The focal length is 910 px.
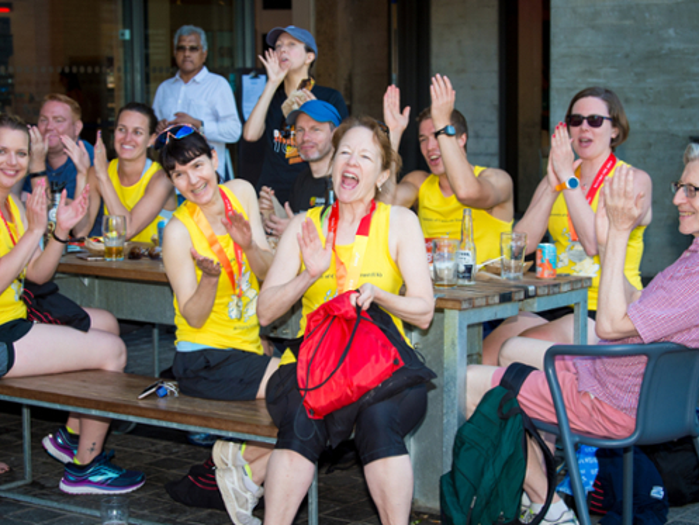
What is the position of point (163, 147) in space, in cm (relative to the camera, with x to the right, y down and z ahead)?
(-75, -46, 368)

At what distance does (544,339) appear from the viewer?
3984 millimetres

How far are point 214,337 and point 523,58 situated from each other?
25.8 ft

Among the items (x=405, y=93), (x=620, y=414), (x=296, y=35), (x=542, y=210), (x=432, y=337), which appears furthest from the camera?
(x=405, y=93)

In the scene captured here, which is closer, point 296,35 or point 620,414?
point 620,414

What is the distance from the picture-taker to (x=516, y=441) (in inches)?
122

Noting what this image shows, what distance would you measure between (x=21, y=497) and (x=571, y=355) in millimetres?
2371

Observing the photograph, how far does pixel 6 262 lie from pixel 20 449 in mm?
1277

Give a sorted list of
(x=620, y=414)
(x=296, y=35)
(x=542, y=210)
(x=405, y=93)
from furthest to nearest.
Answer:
(x=405, y=93), (x=296, y=35), (x=542, y=210), (x=620, y=414)

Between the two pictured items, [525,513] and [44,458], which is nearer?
[525,513]

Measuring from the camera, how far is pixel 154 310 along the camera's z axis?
455 cm

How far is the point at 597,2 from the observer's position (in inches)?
323

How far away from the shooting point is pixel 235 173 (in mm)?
10331

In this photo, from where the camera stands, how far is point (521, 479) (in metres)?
3.11

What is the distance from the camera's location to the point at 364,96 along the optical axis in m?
10.6

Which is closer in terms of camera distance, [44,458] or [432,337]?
[432,337]

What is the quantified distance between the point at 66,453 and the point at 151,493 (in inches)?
21.2

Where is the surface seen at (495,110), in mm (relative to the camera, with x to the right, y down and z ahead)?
(1601, -1663, 10014)

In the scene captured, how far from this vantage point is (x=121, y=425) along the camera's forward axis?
490 cm

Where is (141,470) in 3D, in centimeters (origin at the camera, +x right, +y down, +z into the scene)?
(-97, 97, 423)

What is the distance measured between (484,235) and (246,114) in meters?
4.16

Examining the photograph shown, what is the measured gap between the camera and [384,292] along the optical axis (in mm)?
3081

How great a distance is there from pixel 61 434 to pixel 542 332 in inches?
88.8
